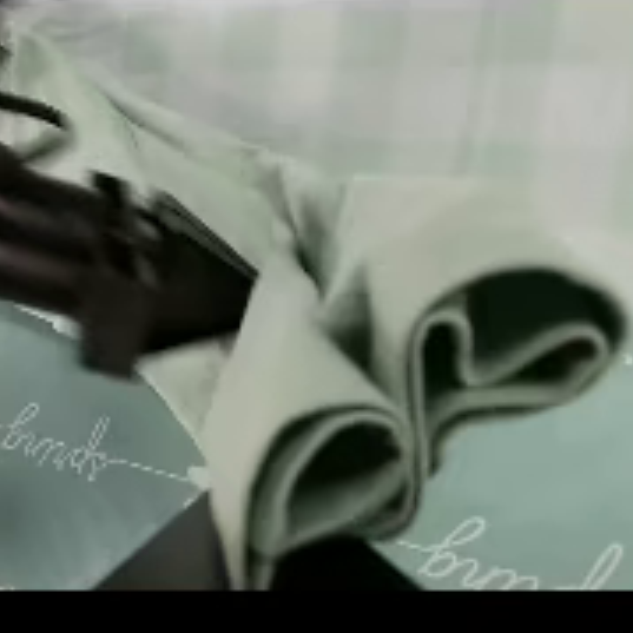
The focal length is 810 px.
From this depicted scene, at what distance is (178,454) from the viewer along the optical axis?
50.2 centimetres

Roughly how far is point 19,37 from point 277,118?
22.8 centimetres

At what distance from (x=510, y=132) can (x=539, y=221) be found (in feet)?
0.159

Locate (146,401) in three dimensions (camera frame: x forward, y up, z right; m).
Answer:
(0.517, -0.055, -0.110)

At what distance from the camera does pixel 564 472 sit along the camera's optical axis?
40.6cm

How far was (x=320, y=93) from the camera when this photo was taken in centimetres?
47.7

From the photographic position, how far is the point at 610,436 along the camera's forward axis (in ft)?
1.309

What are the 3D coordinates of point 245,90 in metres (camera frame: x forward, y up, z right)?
(0.499, 0.139, -0.044)

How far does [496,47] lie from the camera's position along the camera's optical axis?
434 millimetres

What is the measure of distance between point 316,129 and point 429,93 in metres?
0.068

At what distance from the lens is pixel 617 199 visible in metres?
0.406

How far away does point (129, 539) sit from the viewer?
1.689ft

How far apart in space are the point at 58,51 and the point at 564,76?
344 mm

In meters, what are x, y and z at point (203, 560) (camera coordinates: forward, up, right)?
(0.139, -0.043, -0.020)

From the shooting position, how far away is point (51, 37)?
572 mm

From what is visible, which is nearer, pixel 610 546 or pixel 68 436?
pixel 610 546

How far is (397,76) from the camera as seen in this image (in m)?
0.456

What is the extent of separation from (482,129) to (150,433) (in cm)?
27.1

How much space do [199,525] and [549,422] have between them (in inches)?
11.40
